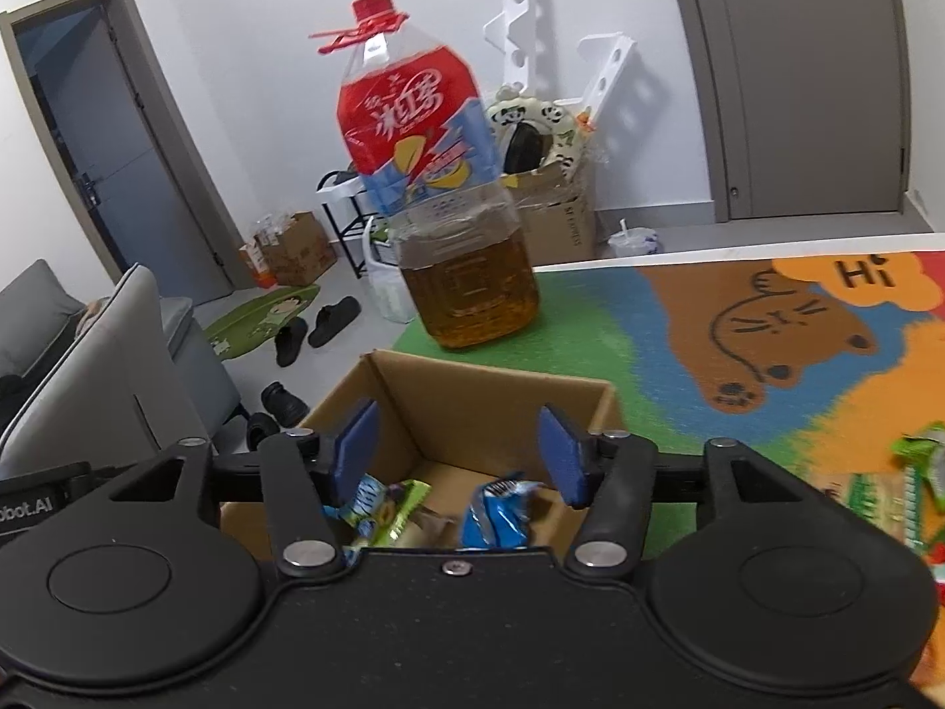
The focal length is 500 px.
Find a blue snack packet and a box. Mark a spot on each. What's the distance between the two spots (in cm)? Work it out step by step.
Blue snack packet: at (495, 517), depth ≈ 23.7 cm
Box: at (300, 254), depth ≈ 245.7 cm
Difference in the image plane ≈ 87.5 cm
Depth difference = 245.7 - 23.7 = 222.0 cm
Straight-line distance = √(difference in the image plane² + depth difference²) = √(87.5² + 222.0²) = 238.6 cm
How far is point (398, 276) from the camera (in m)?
1.837
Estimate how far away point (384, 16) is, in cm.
31.9
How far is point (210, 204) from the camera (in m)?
2.493
